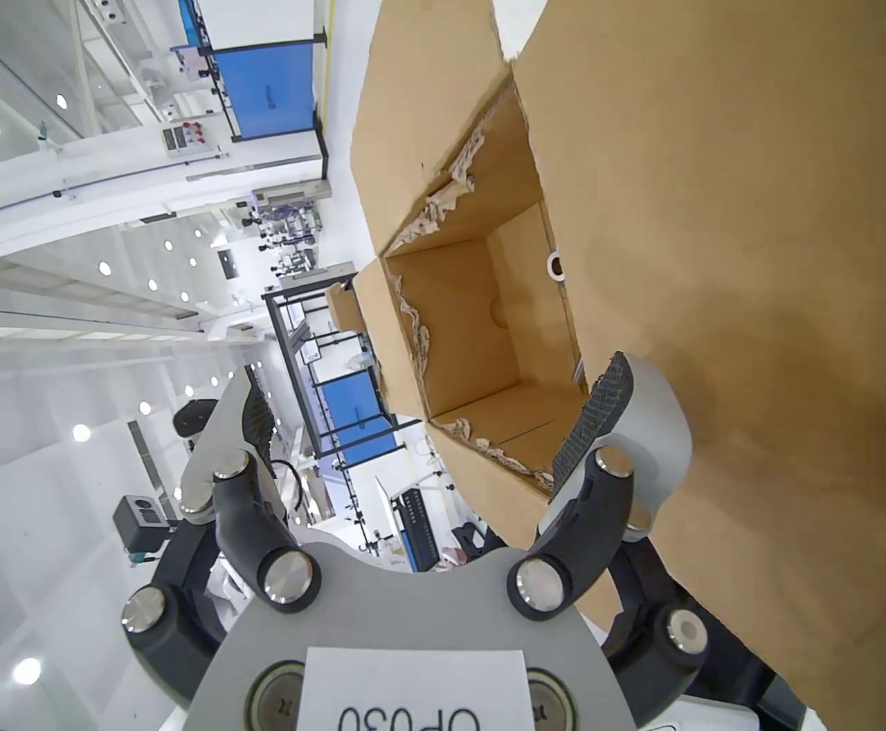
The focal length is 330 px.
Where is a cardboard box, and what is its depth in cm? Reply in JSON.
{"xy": [346, 316], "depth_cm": 161.3}
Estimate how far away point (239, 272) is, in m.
5.67
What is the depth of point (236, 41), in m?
2.70
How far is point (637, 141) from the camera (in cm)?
10.6
